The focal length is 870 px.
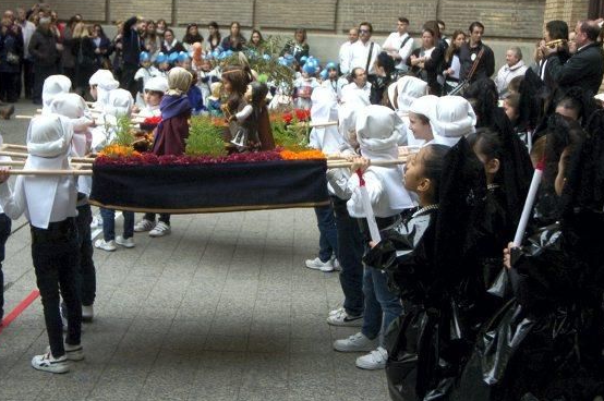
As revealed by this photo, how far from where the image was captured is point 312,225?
1010 centimetres

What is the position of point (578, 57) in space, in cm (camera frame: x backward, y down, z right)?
(-792, -130, 250)

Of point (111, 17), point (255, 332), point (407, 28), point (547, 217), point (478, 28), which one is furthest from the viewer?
point (111, 17)

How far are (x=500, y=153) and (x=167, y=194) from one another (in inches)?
86.9

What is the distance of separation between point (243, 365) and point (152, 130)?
288 cm

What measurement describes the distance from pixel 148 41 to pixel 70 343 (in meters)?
13.6

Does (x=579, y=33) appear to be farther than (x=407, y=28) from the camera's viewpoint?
No

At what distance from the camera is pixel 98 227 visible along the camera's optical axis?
372 inches

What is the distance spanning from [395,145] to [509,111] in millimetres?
1921

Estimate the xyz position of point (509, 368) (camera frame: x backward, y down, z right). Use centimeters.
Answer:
(-370, 71, 87)

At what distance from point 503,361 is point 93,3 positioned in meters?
19.6

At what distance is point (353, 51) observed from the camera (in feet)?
50.6

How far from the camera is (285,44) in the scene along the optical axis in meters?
17.6

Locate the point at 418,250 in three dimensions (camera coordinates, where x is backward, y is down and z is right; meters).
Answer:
(-4.03, 0.23, 0.53)

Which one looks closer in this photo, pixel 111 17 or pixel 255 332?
pixel 255 332

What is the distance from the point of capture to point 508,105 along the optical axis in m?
7.34

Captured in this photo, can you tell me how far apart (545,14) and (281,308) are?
35.8ft

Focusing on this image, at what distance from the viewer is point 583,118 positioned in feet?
20.0

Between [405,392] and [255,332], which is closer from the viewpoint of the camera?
[405,392]

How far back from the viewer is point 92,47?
19.9 metres

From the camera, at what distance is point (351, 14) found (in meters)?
18.4

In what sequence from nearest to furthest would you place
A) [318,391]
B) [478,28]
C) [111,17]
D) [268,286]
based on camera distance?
[318,391]
[268,286]
[478,28]
[111,17]

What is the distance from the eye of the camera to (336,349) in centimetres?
611
